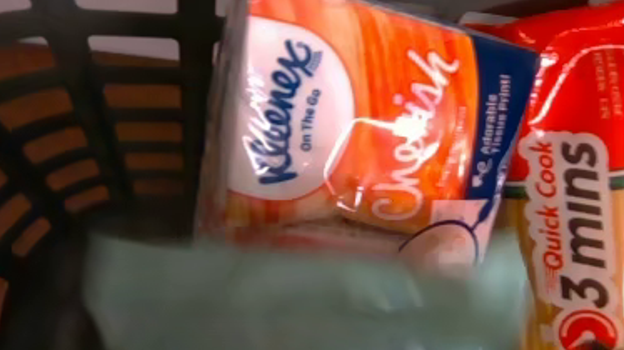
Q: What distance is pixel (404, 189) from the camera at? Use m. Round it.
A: 0.13 m
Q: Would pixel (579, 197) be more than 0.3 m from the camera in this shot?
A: No
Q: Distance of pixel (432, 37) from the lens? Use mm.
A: 128 mm
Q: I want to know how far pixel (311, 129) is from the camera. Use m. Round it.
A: 0.12 m
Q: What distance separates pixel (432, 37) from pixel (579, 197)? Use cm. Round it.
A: 7 cm
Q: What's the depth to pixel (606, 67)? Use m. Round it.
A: 0.15 m
